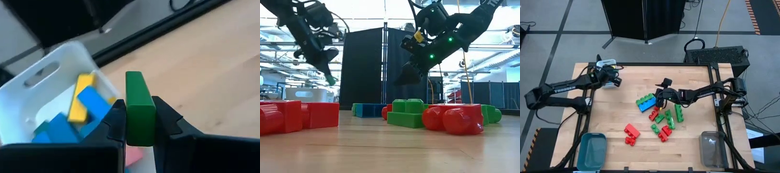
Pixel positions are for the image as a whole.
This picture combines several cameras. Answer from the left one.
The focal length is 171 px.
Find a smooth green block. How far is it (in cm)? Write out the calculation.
Pixel: (139, 107)
Endpoints: (126, 109), (156, 109)
Size in pixels = 156 - 126 = 30 px
True size ≈ 1.5 cm
Depth = focal length × true size / size in pixels = 171 × 1.5 / 30 = 8.6 cm
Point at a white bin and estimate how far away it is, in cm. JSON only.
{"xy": [30, 97], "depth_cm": 25.9}
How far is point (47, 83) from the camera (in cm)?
26.2
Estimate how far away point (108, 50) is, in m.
0.297
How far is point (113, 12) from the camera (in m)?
1.477
